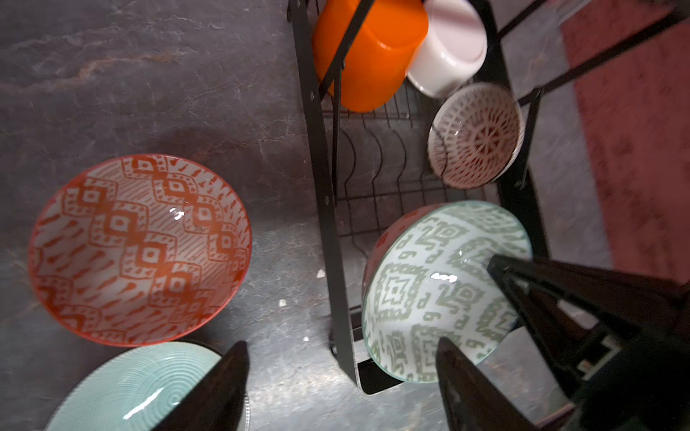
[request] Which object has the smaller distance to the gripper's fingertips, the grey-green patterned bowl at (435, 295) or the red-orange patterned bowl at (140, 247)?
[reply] The grey-green patterned bowl.
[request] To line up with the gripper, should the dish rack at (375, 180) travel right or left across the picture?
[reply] Left.
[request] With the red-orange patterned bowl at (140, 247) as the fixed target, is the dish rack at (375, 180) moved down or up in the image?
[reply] Down.
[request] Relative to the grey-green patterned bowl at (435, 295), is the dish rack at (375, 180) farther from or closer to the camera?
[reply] Farther.
